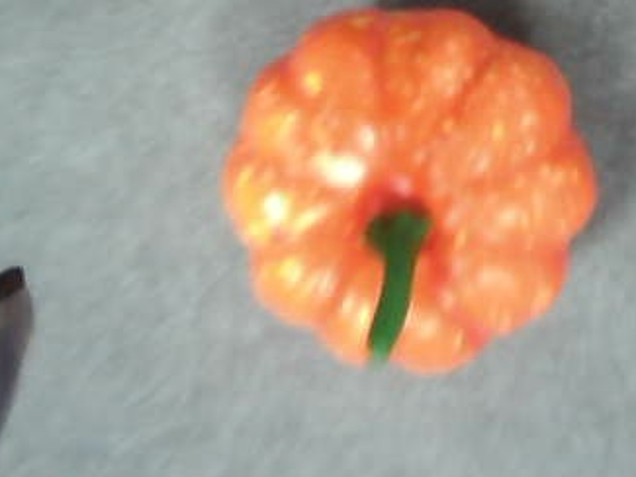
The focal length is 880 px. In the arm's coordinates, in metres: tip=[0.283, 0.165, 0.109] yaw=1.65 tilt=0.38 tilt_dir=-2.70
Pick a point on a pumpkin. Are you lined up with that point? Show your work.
Pumpkin: at (409, 190)
Where the gripper would land: (372, 245)
Offset right in the picture ≈ 0.007 m
Offset up in the picture ≈ 0.011 m
Picture right, in the arm's axes = (cos(yaw), sin(yaw)) = (cos(1.65), sin(1.65)) = (-0.079, 0.997)
Picture up, in the arm's axes = (-sin(yaw), cos(yaw)) = (-0.997, -0.079)
Move = offset right × picture right + offset up × picture up = 0.007 × (-0.079, 0.997) + 0.011 × (-0.997, -0.079) = (-0.012, 0.006) m
New position = tip + move = (0.283, 0.165) + (-0.012, 0.006) = (0.271, 0.171) m
Length of the move = √((-0.012)² + 0.006²) = 0.013 m
Lined up (within 0.02 m)? 0.013 < 0.02, so yes
